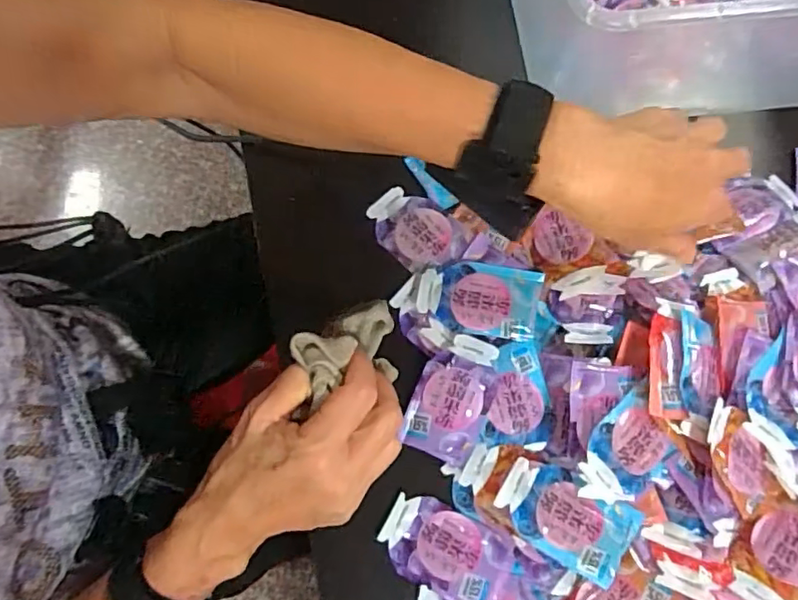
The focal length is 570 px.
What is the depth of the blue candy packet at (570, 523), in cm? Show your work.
Edges: (503, 483), (627, 551)
Actual size ~ 8.3 cm
Size in the image = sqrt((627 - 503)**2 + (551 - 483)**2) = 141 px
Distance = focal length * actual size / size in the image = 570 * 8.3 / 141 = 33.6 cm
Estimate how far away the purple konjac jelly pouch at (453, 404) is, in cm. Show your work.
Edges: (464, 359), (432, 455)
Actual size ~ 6.4 cm
Size in the image = sqrt((464 - 432)**2 + (455 - 359)**2) = 101 px
Distance = focal length * actual size / size in the image = 570 * 6.4 / 101 = 36.1 cm
